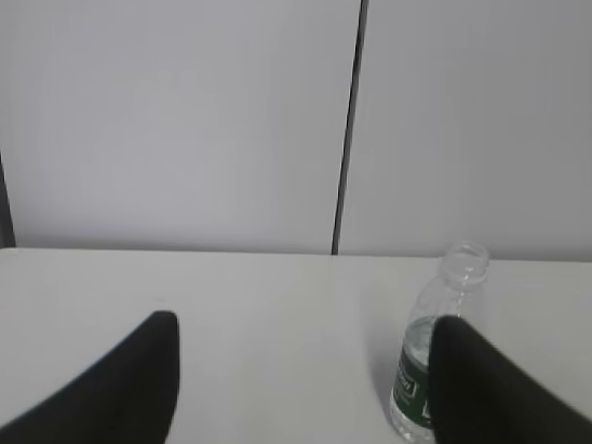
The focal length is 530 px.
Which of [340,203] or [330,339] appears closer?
[330,339]

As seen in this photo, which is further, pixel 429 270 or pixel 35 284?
pixel 429 270

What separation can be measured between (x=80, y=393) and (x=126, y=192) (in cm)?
57.1

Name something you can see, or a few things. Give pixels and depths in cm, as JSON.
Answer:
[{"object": "bottle", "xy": [413, 373], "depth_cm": 40.2}]

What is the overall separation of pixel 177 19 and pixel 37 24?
0.138 m

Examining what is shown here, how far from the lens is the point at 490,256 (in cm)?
70.8

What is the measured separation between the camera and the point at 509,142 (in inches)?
24.49

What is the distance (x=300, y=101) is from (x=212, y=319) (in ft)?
0.822

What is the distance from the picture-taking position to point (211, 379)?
1.562 ft

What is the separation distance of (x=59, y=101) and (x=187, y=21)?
0.538 feet

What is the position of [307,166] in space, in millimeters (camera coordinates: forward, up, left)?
(618, 65, -13)

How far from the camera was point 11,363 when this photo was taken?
47.8 cm

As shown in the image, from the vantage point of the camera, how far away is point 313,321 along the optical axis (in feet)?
1.819

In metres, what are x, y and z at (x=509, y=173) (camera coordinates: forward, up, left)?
(0.644, 0.059, -0.259)

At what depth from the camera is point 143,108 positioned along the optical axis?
575mm

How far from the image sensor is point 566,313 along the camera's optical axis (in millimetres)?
594

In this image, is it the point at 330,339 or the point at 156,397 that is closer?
the point at 156,397

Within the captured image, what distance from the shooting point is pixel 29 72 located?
552mm
